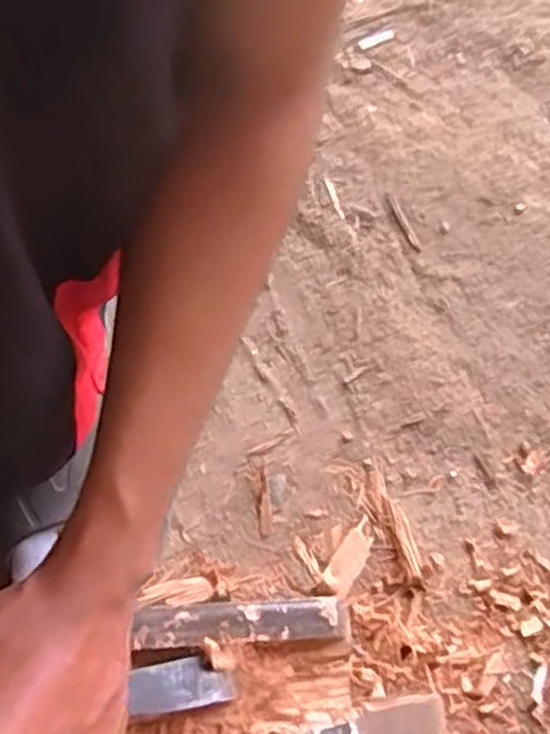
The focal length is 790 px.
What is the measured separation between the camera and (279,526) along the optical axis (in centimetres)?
54.7

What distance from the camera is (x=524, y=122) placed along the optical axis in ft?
2.257

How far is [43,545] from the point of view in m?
0.486

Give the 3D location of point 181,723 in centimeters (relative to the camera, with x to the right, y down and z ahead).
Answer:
(-5.5, 20.3, 45.1)

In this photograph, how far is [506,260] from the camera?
64.1cm

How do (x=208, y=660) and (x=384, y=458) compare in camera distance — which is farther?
(x=384, y=458)

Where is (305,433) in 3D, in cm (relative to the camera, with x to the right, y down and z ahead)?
(2.0, 4.8, 57.6)

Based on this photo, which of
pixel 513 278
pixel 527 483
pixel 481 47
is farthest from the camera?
pixel 481 47

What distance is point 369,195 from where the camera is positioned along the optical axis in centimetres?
65.3

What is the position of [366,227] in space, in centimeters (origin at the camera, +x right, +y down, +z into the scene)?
(7.1, -11.2, 64.2)

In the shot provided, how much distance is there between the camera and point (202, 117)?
0.322 metres

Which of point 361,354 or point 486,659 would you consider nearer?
point 486,659

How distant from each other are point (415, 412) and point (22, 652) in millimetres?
331

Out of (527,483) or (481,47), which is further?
(481,47)

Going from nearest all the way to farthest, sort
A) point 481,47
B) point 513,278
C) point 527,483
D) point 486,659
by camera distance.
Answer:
1. point 486,659
2. point 527,483
3. point 513,278
4. point 481,47

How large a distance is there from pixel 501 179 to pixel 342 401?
9.20 inches

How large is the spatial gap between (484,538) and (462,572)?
29 millimetres

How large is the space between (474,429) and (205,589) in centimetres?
22.2

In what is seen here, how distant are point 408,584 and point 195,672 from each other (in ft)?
0.525

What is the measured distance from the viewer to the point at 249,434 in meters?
0.566

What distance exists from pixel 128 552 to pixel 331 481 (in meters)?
0.222

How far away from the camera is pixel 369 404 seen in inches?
23.05

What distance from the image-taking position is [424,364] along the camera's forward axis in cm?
60.1
